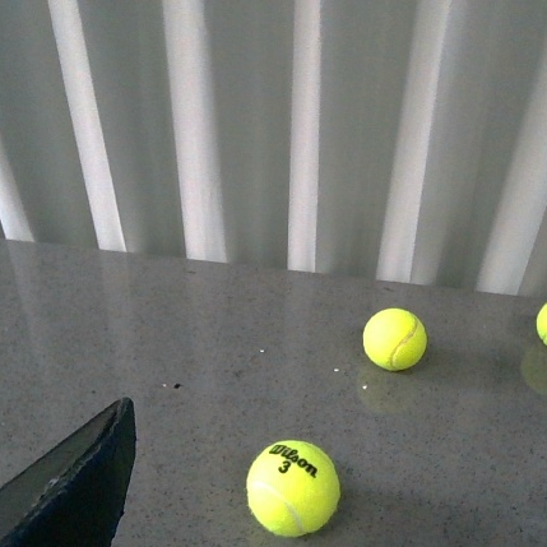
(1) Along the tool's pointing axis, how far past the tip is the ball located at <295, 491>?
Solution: 6.4 in
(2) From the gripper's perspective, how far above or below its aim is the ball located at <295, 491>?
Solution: down by 8.3 in
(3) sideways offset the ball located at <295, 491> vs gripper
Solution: left by 0.3 in
